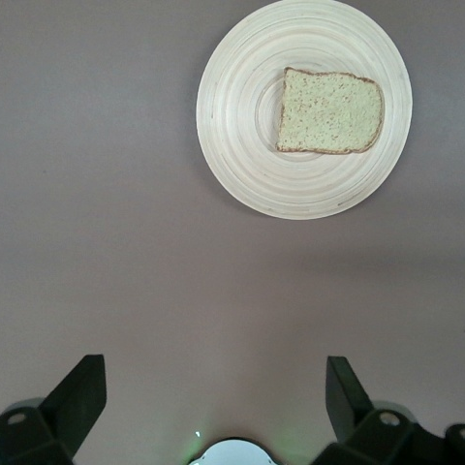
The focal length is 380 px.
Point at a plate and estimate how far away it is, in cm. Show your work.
Pixel: (317, 36)
Endpoints: (197, 109), (411, 109)
Size in pixels = 411 − 197 = 214 px
Real size ≈ 30.3 cm
Depth = focal length × real size ÷ size in pixels = 380 × 30.3 ÷ 214 = 53.8 cm
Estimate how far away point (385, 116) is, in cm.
52.5
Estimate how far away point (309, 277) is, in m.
0.626
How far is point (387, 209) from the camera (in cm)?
59.5
